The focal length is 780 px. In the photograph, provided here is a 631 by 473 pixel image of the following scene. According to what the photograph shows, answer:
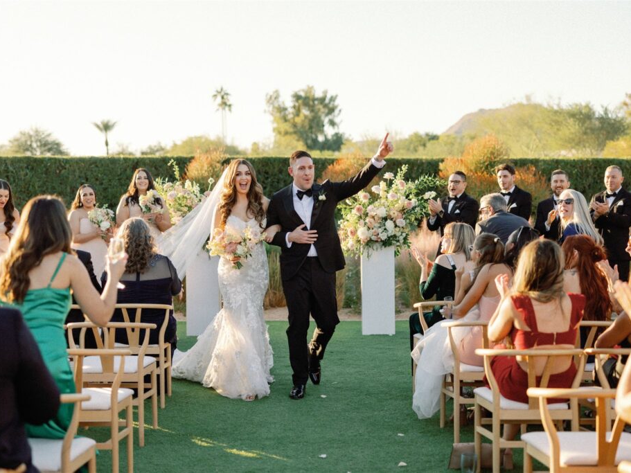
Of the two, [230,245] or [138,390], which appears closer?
[138,390]

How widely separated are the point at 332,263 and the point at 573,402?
10.3 ft

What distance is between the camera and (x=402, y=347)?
9231 millimetres

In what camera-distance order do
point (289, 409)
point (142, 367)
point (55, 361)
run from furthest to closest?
point (289, 409), point (142, 367), point (55, 361)

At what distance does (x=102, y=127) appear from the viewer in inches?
2203

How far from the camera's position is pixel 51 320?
3.66 metres

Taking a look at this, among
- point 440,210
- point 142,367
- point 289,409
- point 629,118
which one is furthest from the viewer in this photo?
point 629,118

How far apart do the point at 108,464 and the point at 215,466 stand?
2.34ft

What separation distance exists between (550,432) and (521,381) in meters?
0.95

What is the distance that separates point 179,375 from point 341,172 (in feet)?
40.2

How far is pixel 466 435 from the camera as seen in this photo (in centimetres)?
556

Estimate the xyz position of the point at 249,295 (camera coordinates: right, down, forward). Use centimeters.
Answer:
(-60, 54, 709)

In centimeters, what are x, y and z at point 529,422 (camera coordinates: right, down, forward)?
(119, 103, 432)

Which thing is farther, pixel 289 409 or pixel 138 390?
pixel 289 409

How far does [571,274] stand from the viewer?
5.24 m

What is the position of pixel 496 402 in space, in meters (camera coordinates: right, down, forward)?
(0.96, 0.87, 4.10)

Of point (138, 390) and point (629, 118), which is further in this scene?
point (629, 118)

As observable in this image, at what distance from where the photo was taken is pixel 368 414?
622 centimetres

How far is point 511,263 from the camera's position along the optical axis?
17.7ft

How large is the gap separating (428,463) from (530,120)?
174 ft

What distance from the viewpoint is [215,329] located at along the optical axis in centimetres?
735

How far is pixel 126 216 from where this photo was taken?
381 inches

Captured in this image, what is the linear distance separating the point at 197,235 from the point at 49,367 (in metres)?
5.14
